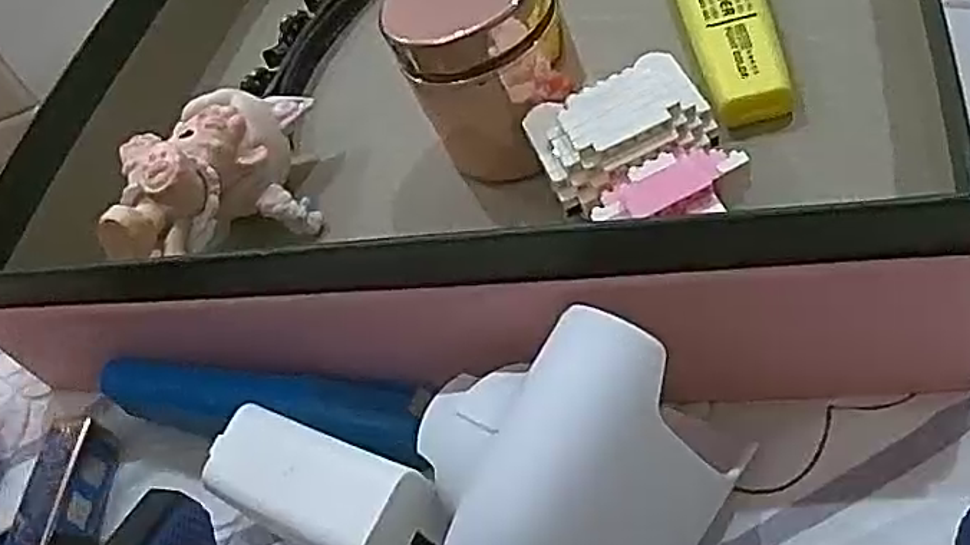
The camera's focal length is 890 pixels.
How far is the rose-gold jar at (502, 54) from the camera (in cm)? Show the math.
Real span ≈ 4.3 cm
Edge pixels: (418, 99), (563, 23)
Apparent span = √((563 − 418)² + (99 − 23)²) = 164 px
Depth = focal length × real span / apparent span = 890 × 4.3 / 164 = 23.3 cm
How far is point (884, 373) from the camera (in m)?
0.173
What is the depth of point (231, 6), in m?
0.364
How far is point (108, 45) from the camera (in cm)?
29.6
